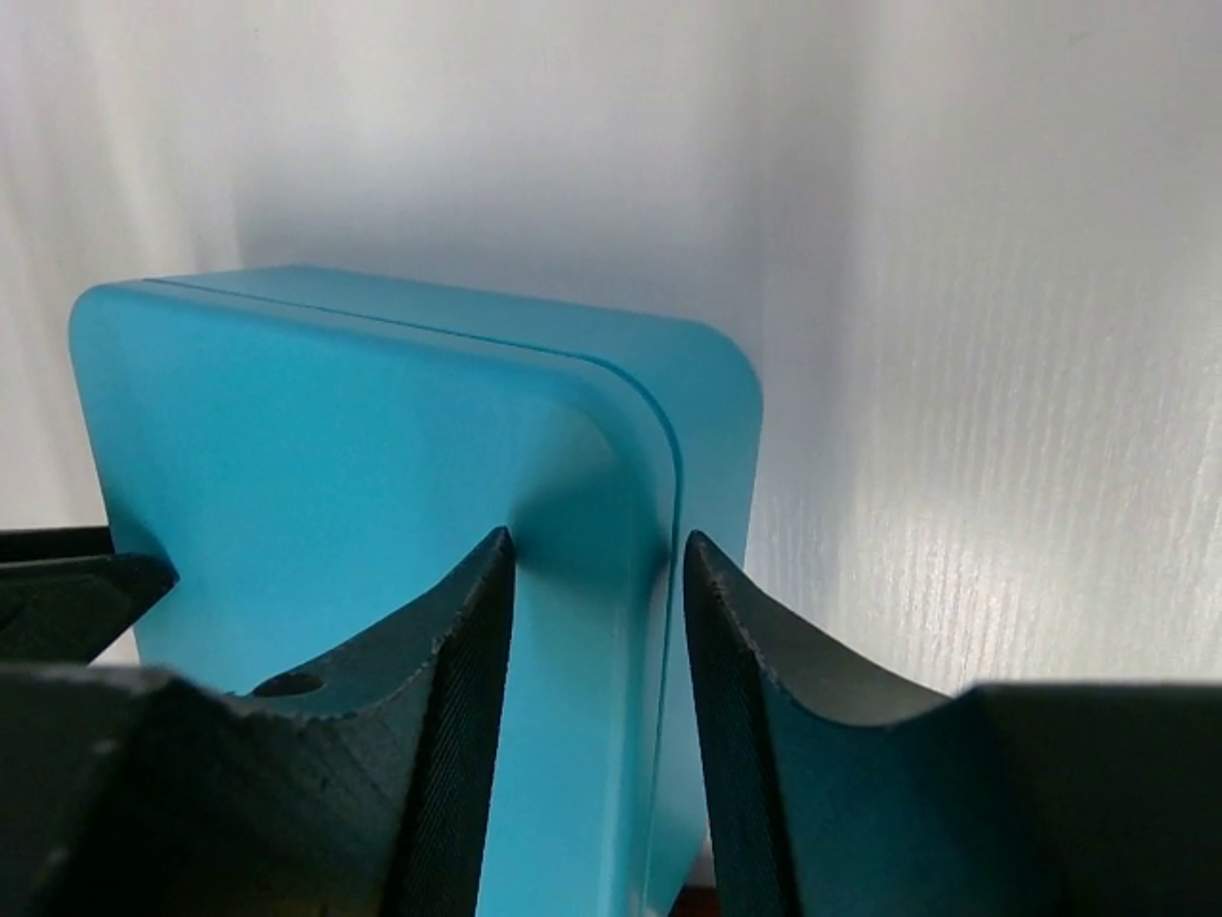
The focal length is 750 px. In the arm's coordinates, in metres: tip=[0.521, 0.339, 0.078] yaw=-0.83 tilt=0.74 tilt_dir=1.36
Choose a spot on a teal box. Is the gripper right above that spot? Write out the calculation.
Teal box: pixel (312, 434)
Going straight down, the gripper lands at: (599, 547)
Offset right in the picture ≈ -0.071 m
Offset up in the picture ≈ 0.015 m
Picture right, in the arm's axes = (cos(yaw), sin(yaw)) = (cos(-0.83), sin(-0.83)) = (0.675, -0.738)
Picture up, in the arm's axes = (-sin(yaw), cos(yaw)) = (0.738, 0.675)
Move = offset right × picture right + offset up × picture up = -0.071 × (0.675, -0.738) + 0.015 × (0.738, 0.675) = (-0.037, 0.063) m
New position = tip + move = (0.521, 0.339) + (-0.037, 0.063) = (0.484, 0.402) m
Length of the move = √((-0.037)² + 0.063²) = 0.073 m
Lined up (within 0.02 m)? 0.073 ≥ 0.02, so no
